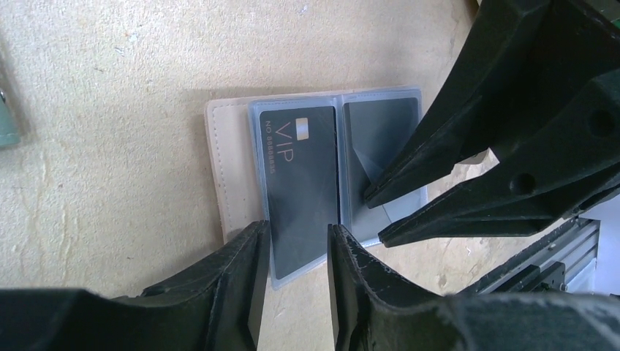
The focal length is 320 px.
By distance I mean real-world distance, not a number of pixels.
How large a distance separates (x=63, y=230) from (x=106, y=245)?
16 mm

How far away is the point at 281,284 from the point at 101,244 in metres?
0.085

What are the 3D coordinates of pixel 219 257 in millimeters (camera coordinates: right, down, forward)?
(-29, 25, 97)

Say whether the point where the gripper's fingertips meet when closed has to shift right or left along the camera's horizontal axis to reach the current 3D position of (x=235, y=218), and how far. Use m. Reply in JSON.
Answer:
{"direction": "left", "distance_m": 0.031}

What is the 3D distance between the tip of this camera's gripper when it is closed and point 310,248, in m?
0.034

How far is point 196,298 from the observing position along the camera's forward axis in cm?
6.3

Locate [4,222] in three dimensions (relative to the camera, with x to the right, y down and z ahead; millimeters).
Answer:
(-112, 17, 113)

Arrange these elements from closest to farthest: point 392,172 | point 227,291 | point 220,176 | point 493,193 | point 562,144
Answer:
point 227,291 → point 562,144 → point 493,193 → point 220,176 → point 392,172

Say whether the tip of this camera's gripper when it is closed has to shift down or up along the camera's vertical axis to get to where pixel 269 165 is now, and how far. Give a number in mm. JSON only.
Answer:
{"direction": "up", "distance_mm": 30}

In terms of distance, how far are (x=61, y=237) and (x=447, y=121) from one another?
0.168 m

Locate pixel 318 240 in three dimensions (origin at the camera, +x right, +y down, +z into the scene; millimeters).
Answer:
(3, 36, 181)

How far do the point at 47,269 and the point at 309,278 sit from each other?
0.428 feet

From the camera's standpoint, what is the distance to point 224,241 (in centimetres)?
16.0

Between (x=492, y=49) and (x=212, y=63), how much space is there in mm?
121

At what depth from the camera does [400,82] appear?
0.231 metres

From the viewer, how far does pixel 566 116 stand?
9.9cm

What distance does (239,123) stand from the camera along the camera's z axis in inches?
5.80

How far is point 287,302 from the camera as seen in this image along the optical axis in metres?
0.191

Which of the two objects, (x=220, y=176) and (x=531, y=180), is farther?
(x=220, y=176)

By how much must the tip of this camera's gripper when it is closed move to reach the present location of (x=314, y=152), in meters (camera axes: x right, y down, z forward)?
(0.008, -0.037, 0.019)

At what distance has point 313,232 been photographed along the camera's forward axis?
17.8cm

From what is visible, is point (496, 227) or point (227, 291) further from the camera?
point (496, 227)

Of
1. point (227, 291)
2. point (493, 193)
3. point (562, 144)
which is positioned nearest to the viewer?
point (227, 291)

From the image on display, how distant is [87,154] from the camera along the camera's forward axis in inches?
4.95

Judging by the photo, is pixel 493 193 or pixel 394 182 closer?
pixel 493 193

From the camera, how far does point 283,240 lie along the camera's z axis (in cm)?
16.5

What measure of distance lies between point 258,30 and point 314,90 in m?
0.044
